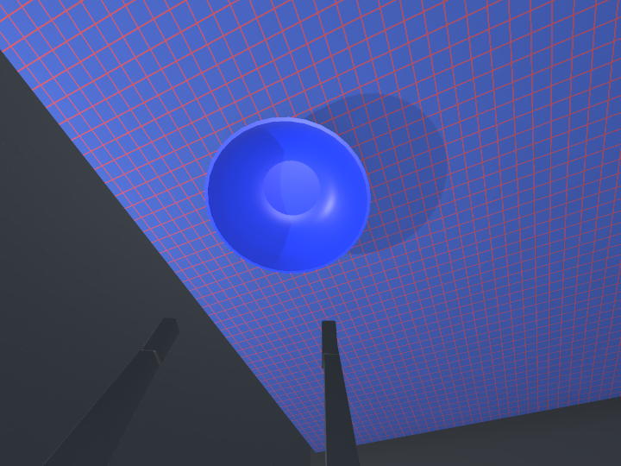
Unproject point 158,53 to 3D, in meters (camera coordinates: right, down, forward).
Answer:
(-0.139, -0.163, 0.242)

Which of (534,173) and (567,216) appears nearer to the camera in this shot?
(534,173)

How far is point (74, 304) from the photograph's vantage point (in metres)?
1.652

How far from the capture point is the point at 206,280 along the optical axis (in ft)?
1.189

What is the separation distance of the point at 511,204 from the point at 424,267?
0.393 feet

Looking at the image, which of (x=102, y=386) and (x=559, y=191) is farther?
(x=102, y=386)

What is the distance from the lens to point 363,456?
539 mm

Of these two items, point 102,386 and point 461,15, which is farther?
point 102,386

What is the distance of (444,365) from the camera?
43.6 cm

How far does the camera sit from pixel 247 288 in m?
0.368

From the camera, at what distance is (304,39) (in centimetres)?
23.5

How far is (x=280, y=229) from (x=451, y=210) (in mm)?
200

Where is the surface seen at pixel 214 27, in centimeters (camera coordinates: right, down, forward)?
(-8.4, -18.0, 23.2)

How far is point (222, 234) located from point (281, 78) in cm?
16.0

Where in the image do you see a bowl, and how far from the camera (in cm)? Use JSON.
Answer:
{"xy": [287, 195], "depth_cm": 29.9}

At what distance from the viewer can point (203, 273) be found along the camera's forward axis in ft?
1.171

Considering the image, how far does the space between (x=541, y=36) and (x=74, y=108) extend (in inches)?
17.31

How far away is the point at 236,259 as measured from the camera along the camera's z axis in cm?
34.5
